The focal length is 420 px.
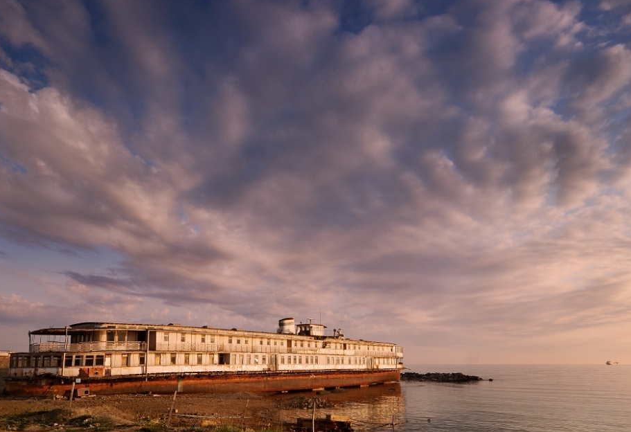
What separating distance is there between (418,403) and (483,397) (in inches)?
735

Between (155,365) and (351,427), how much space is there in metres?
27.3

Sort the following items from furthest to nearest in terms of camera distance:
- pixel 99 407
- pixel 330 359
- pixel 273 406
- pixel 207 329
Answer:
pixel 330 359 > pixel 207 329 > pixel 273 406 > pixel 99 407

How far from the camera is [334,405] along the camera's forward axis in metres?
53.0

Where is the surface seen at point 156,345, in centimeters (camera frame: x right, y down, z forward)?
(-1930, 1628, 5241)

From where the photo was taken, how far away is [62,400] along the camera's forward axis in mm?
38446

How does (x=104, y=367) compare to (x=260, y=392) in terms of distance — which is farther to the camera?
(x=260, y=392)

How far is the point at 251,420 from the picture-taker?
34574 mm

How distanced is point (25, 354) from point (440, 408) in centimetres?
4981

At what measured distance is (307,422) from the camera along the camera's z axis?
3477 centimetres

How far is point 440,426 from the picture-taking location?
129 feet

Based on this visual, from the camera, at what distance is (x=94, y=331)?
49.3 meters

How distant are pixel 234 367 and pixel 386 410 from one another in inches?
872

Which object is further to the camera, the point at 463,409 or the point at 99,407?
the point at 463,409

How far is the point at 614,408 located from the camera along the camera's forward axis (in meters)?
52.9

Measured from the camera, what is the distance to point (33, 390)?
140 ft

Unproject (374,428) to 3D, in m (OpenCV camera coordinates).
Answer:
(5.49, 19.82, 37.02)

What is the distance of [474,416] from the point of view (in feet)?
152

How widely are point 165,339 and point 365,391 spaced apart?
37721 mm

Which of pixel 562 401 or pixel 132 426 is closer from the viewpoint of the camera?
pixel 132 426

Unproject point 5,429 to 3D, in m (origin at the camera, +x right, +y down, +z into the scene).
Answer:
(-16.57, 11.70, 23.54)

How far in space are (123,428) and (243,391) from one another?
1319 inches

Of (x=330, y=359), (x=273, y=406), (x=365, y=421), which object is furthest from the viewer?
(x=330, y=359)
